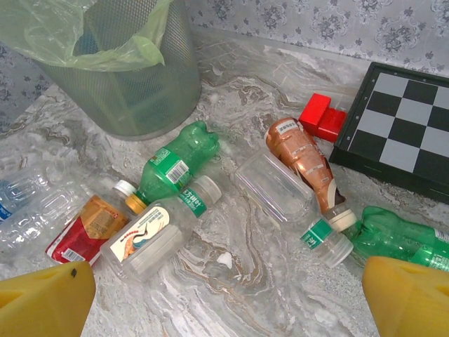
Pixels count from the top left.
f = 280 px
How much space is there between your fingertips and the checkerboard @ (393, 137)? 36 cm.
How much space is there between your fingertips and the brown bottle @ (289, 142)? 29 cm.
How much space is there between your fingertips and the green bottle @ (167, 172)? 29 cm.
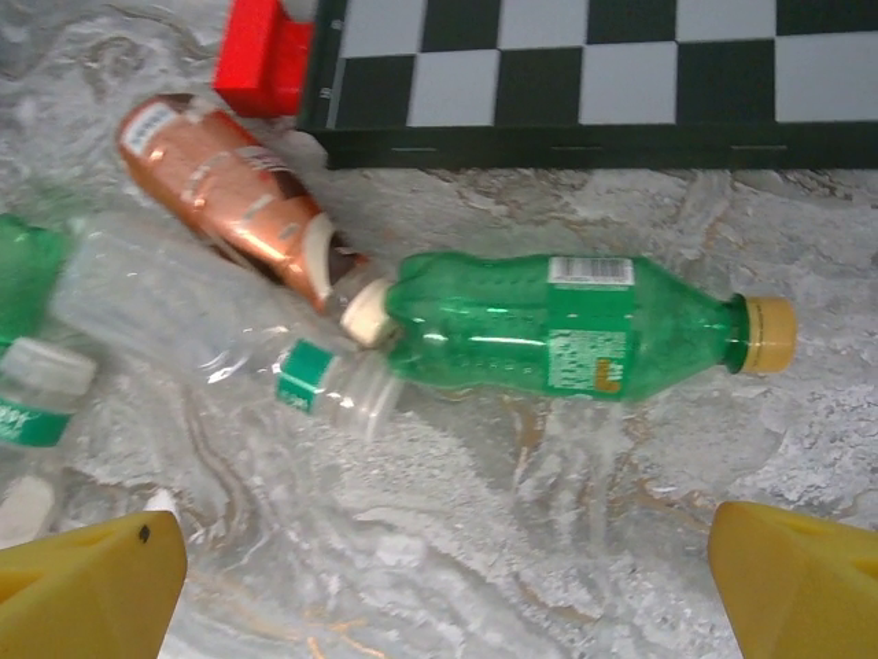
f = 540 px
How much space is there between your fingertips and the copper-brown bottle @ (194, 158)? 23 cm.
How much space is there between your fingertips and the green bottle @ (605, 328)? 13 cm.
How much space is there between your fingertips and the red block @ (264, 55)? 29 cm.
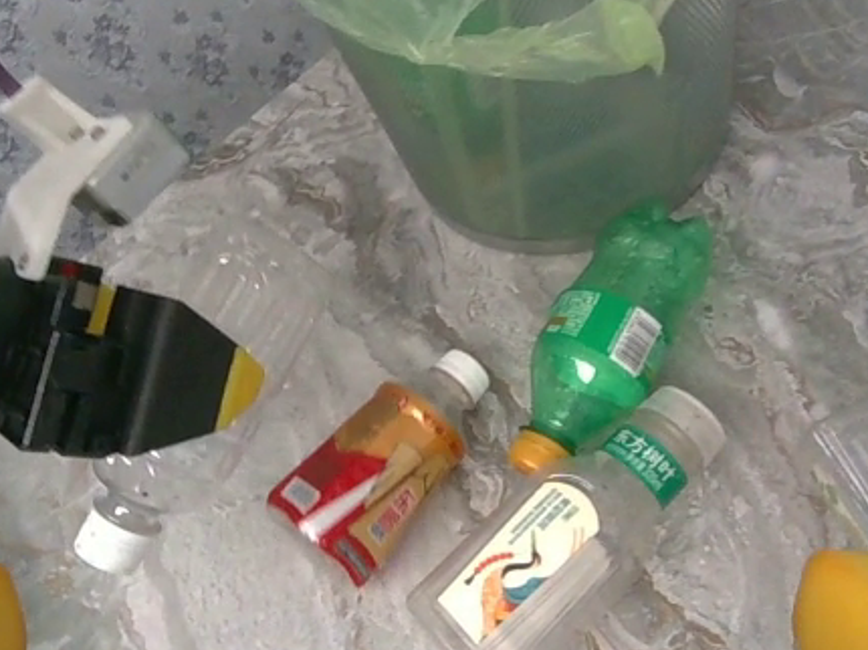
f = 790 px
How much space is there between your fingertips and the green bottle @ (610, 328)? 31 cm.
